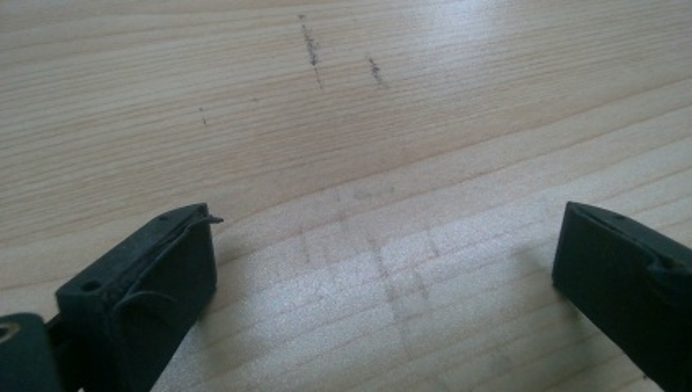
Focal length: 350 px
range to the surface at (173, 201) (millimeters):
107
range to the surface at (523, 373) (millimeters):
86
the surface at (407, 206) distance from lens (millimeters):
106
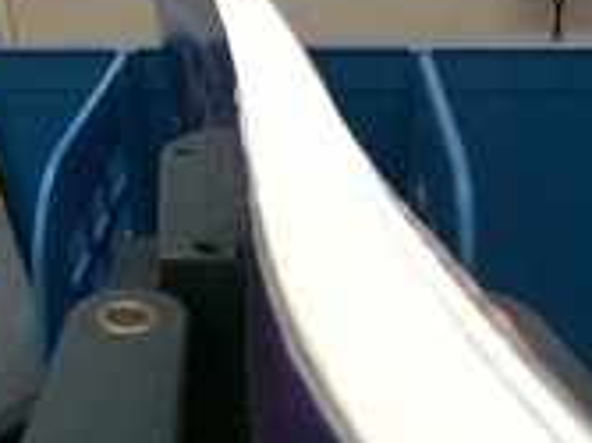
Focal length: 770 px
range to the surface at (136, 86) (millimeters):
213
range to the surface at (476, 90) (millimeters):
218
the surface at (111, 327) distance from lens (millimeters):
78
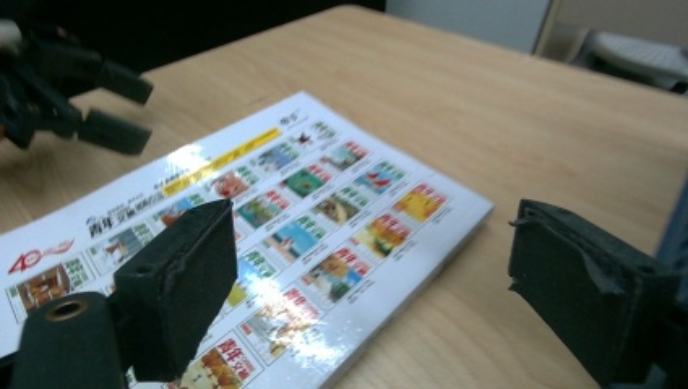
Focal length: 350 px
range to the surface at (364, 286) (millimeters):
179
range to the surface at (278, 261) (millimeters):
191
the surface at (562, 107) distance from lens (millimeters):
330
